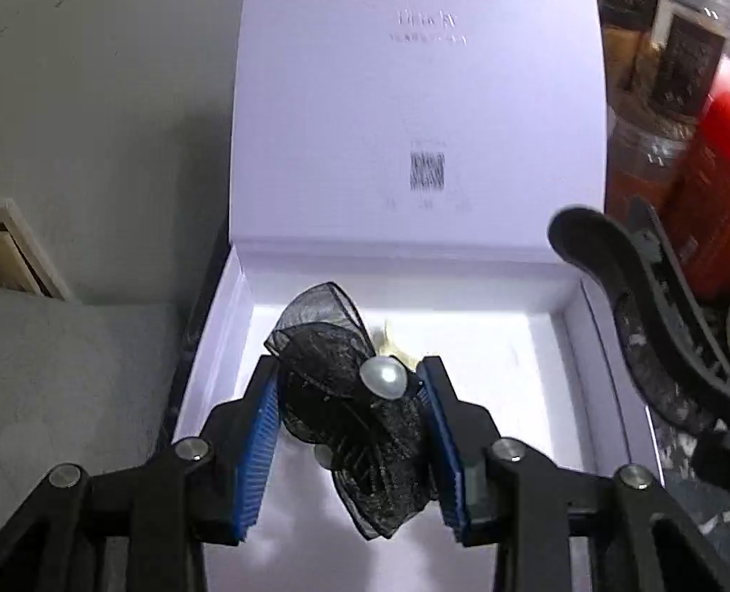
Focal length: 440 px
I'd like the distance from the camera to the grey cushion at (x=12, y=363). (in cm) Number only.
52.0
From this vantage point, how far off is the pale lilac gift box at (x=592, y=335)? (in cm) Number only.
24.0
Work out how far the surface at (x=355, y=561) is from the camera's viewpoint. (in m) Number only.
0.190
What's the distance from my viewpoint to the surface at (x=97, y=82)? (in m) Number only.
0.382
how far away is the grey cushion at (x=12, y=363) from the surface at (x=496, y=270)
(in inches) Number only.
27.8
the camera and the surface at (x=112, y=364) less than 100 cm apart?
yes
